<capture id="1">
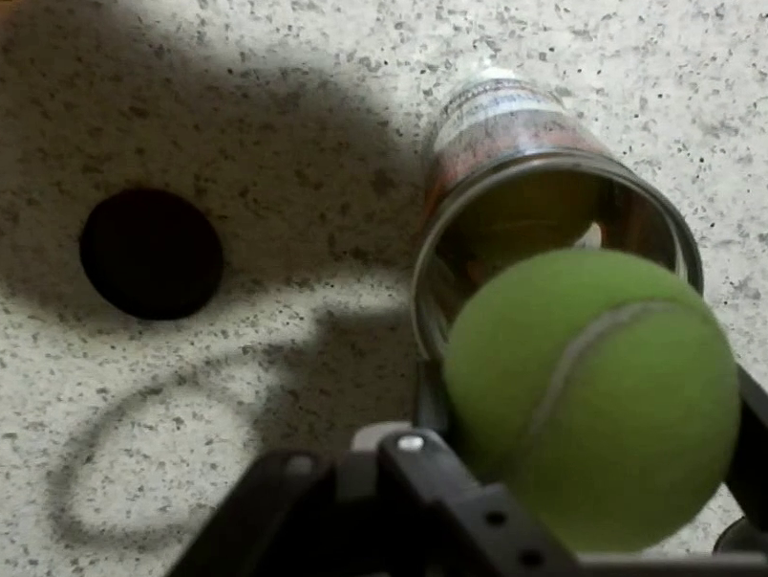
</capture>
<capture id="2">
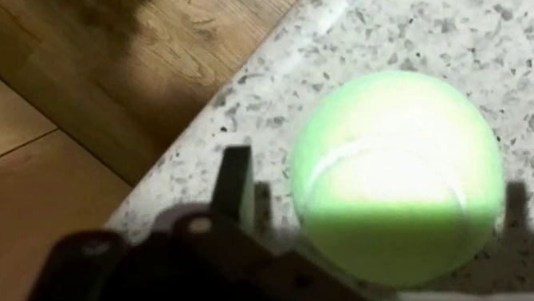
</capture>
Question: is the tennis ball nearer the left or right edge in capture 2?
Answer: right

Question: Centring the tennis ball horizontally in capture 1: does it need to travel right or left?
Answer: left

